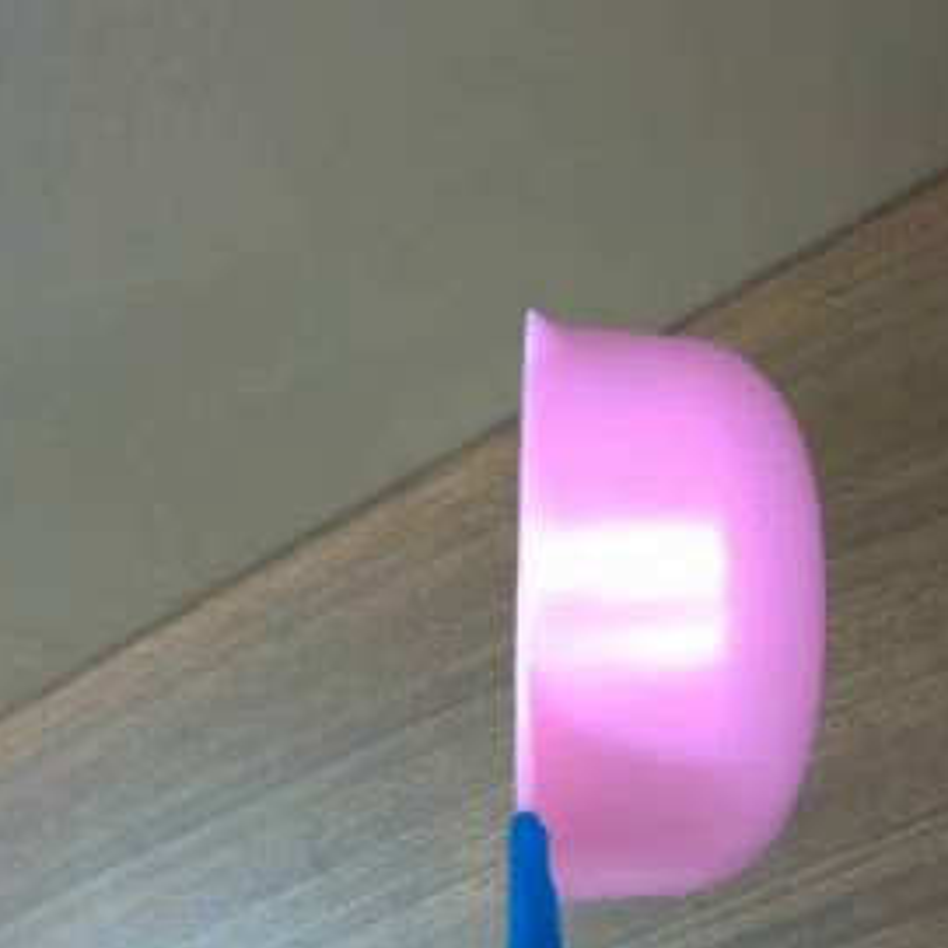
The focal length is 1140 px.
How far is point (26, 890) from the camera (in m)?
0.493
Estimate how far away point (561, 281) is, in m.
0.410
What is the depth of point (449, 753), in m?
0.435
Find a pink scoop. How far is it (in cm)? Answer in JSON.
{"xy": [669, 522], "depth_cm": 10.7}
